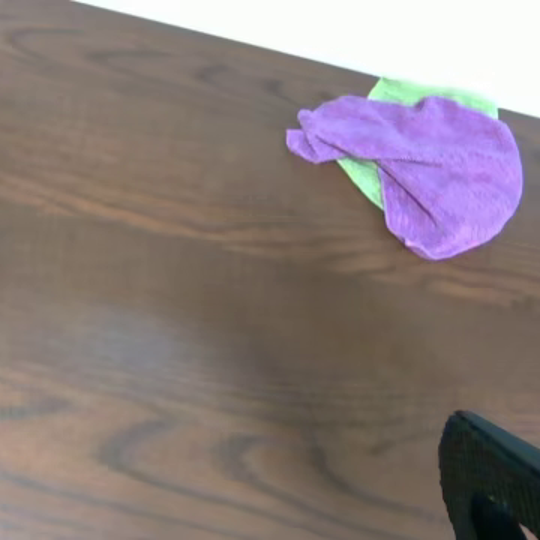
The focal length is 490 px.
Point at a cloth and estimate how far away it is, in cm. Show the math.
Location: (441, 149)
Opposite edges: (348, 96), (502, 224)
Apparent size = sqrt((502 - 348)^2 + (224 - 96)^2) = 200 px
Real size ≈ 23.6 cm
Distance from the camera = focal length * real size / apparent size = 490 * 23.6 / 200 = 57.8 cm
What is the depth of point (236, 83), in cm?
62.6
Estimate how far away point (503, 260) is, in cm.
55.7
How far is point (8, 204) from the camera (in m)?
0.47
